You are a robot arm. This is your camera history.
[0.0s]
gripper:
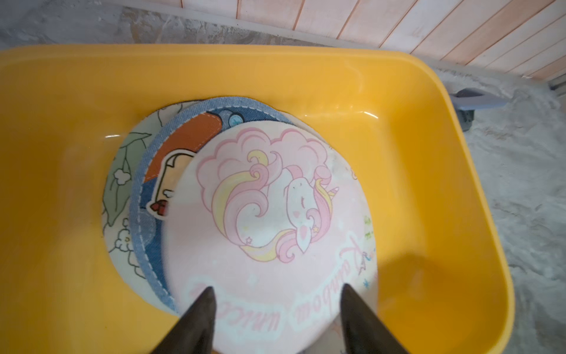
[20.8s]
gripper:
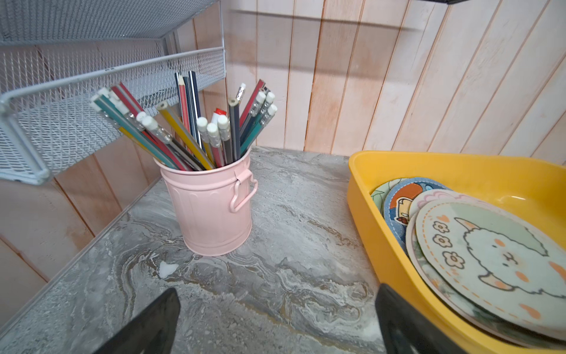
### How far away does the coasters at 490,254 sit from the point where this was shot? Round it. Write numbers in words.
Twenty-two centimetres.

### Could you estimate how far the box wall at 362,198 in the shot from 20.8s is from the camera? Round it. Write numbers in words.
Twenty-three centimetres.

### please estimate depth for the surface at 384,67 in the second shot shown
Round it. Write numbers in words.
Thirty-eight centimetres.

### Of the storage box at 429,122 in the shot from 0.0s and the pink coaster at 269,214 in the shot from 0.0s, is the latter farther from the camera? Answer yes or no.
No.

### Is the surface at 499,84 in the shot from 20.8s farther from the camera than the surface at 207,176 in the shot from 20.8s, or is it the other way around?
The surface at 499,84 in the shot from 20.8s.

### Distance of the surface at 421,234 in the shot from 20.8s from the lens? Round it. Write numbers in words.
Twenty-four centimetres.

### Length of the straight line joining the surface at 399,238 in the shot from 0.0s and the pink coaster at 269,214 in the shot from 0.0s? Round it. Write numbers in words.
Sixteen centimetres.

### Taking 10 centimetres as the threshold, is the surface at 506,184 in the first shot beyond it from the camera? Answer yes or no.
Yes.

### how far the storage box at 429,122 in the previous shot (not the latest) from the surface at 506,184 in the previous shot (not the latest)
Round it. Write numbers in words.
Twenty-three centimetres.

